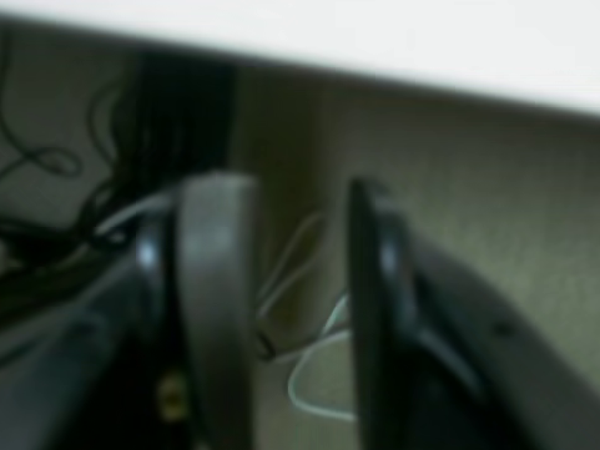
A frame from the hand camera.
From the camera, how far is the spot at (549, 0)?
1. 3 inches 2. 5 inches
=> 2
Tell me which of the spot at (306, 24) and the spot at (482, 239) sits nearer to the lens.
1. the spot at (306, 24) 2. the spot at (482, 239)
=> 1
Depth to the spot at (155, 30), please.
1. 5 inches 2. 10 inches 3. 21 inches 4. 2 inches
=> 1
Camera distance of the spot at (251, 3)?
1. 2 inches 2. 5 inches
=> 2
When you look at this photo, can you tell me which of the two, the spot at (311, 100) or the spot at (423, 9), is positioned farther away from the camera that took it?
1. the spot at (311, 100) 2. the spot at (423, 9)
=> 1
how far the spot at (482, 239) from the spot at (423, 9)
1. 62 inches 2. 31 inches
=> 2
